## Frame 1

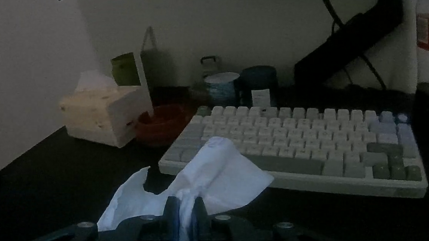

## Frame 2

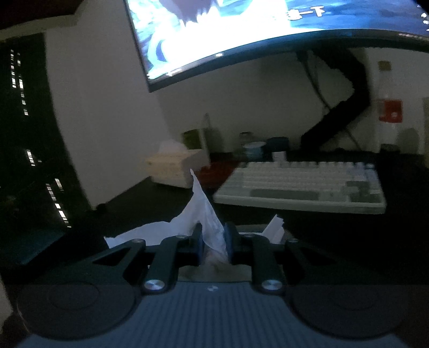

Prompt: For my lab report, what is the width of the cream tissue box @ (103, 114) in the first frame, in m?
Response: Probably around 0.093 meters.

